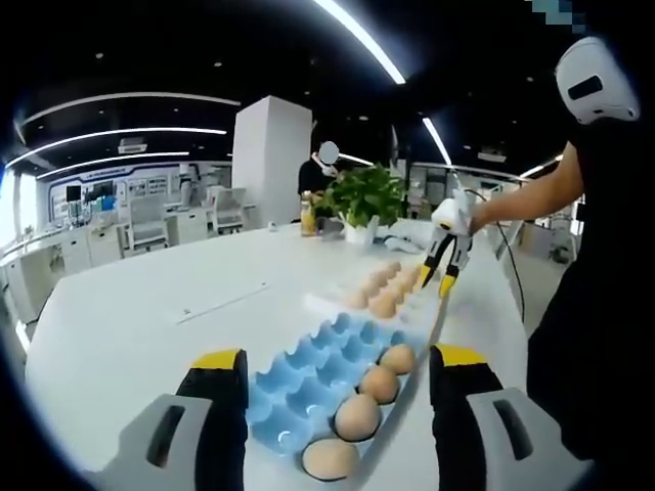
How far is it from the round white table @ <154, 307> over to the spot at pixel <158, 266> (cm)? They're about 30.6 cm apart.
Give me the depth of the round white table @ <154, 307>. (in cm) Close to 33.5 cm.
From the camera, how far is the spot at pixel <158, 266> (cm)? That's 55.2 cm.
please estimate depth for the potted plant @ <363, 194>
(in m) It's about 0.787 m away.
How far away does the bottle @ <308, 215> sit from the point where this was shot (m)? Approximately 1.007 m.
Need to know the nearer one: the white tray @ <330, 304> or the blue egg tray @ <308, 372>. The blue egg tray is in front.
